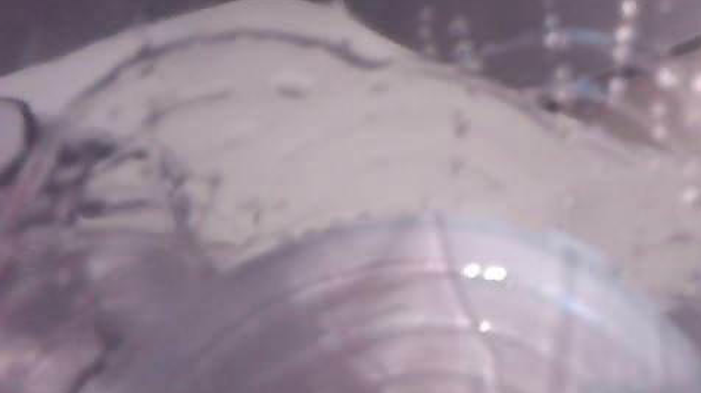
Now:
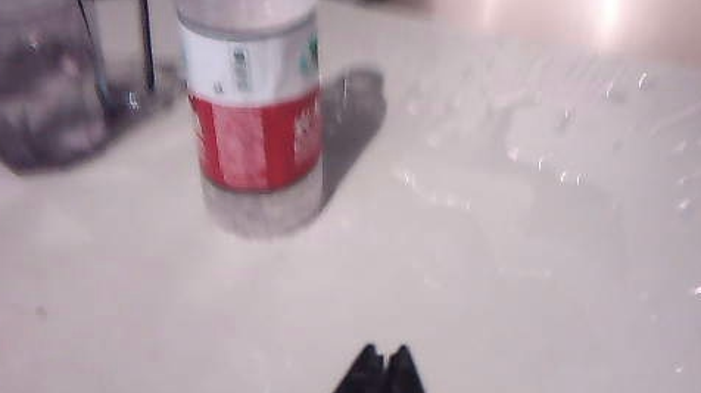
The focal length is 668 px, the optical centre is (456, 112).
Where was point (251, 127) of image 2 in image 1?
out of view
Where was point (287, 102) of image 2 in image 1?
out of view
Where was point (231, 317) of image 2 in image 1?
out of view
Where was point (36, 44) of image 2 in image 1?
out of view
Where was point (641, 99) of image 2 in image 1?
out of view
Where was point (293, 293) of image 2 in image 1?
out of view
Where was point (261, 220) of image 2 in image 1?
out of view
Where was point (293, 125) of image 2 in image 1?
out of view
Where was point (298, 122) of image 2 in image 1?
out of view
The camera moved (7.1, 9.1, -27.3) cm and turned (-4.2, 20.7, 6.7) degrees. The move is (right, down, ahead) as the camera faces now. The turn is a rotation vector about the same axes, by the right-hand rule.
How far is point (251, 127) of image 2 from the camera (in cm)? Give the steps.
Same point in image 1: out of view, so can't triangulate
Depth ~ 32.2 cm
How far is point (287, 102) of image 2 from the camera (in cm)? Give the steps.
Same point in image 1: out of view, so can't triangulate
Depth ~ 32.3 cm
